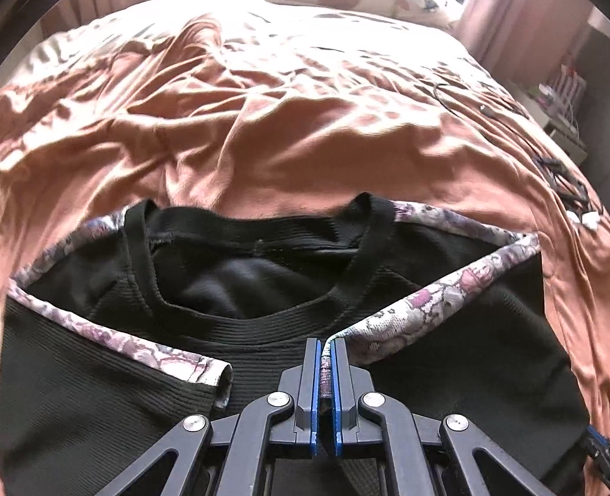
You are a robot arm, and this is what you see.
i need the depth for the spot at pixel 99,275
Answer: roughly 6.0 inches
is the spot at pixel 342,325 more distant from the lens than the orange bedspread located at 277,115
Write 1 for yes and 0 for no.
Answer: 0
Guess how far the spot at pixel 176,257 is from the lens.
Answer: roughly 6.3 inches
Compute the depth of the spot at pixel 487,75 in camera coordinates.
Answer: roughly 22.5 inches
